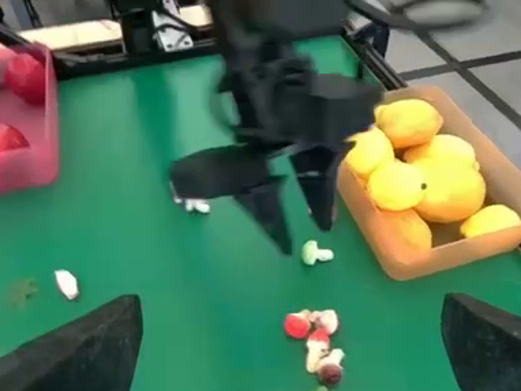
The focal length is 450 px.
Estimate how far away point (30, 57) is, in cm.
67.7
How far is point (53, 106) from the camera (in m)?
0.654
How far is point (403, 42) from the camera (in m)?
2.558
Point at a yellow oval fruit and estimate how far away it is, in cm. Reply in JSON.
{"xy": [494, 217], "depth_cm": 48.7}
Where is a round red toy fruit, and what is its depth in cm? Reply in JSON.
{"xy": [25, 72], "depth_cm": 66.4}
